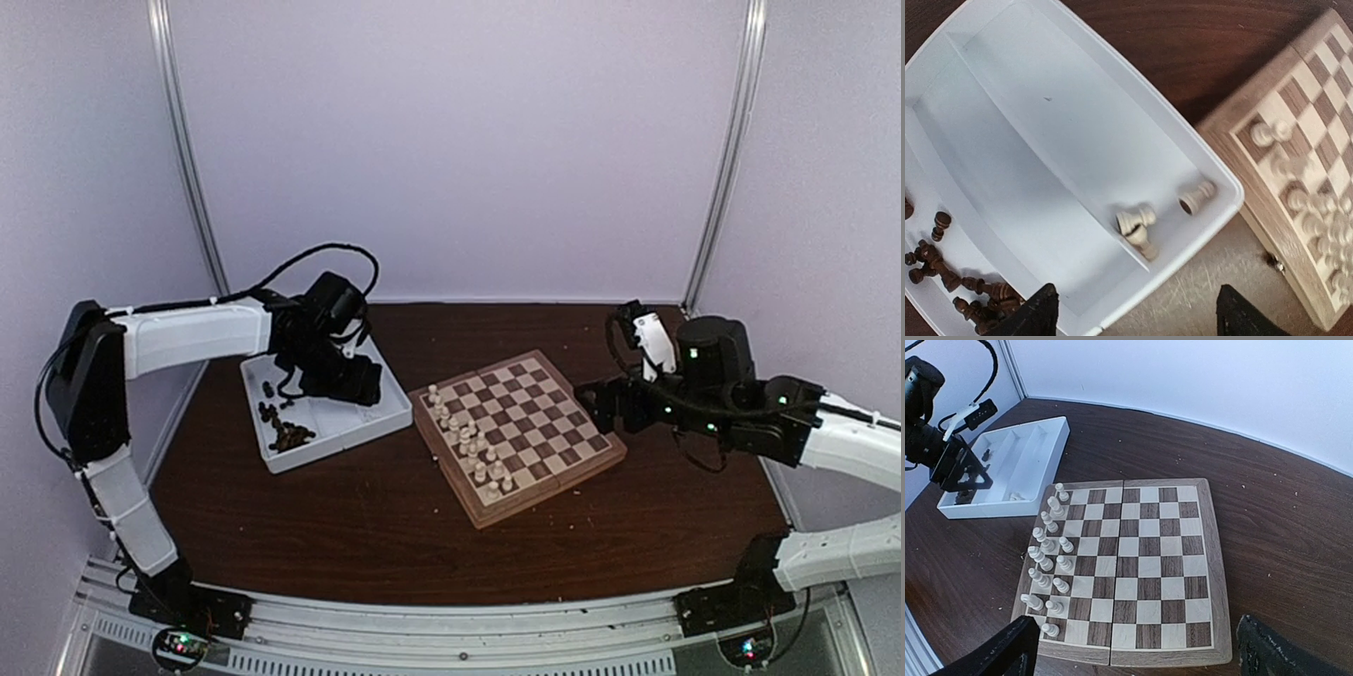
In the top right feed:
the white tray near (1046, 141) depth estimate ... 0.175 m.
spatial distance the small metal clasp near (1274, 262) to point (990, 197) ... 0.253 m.
the small metal clasp near (1274, 262) distance from lens ... 0.176 m.
point (1278, 20) vs point (990, 197) closest ... Point (990, 197).
